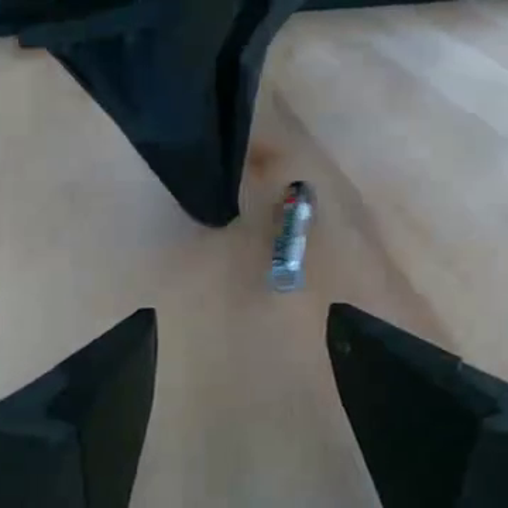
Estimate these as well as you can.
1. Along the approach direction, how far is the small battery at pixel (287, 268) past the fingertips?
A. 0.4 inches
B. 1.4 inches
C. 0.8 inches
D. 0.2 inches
B. 1.4 inches
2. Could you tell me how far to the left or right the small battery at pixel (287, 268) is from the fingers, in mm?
right 16 millimetres
